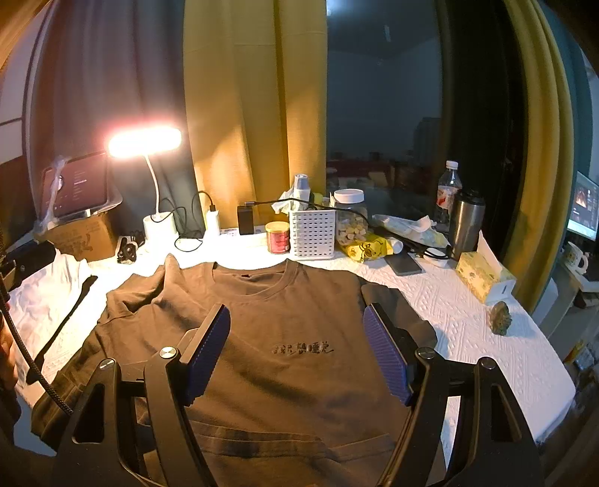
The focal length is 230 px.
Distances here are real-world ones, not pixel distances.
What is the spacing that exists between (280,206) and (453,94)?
0.89 metres

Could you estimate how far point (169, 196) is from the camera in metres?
0.55

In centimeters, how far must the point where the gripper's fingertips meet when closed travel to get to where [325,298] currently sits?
26.3

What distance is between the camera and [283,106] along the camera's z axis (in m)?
0.45

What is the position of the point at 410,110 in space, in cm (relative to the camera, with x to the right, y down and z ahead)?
(42.7, -50.2, 68.4)

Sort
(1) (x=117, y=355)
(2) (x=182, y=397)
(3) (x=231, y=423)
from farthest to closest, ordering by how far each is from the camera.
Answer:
(1) (x=117, y=355) → (3) (x=231, y=423) → (2) (x=182, y=397)

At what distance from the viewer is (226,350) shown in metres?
0.28

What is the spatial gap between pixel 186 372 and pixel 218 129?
0.51 meters

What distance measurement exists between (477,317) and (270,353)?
1.178ft

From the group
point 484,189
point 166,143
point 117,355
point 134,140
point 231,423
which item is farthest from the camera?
point 484,189

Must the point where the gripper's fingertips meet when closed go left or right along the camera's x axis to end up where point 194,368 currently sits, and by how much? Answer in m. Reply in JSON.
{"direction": "left", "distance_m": 0.037}

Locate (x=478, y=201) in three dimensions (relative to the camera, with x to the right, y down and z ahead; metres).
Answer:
(0.401, -0.094, 0.386)

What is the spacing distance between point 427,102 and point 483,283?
76.2cm

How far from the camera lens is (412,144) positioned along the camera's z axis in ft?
2.45

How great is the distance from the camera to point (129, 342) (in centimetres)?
26.5

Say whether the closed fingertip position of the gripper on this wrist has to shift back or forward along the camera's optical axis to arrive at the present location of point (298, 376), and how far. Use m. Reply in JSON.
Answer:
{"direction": "forward", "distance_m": 0.125}

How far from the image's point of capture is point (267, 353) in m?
0.29

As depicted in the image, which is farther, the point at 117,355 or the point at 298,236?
the point at 298,236

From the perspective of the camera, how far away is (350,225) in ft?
1.58

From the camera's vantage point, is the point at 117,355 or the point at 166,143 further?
the point at 166,143

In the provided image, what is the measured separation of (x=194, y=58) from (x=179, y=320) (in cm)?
54.2

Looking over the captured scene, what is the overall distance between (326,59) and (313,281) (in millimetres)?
446

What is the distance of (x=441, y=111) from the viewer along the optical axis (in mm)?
718

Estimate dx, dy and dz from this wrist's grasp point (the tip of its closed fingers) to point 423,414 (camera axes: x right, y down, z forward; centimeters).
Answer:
(3.4, 1.0, -8.6)

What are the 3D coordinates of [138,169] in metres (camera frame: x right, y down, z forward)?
(-0.418, -0.199, 0.483)

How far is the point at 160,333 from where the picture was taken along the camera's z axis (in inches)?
11.70
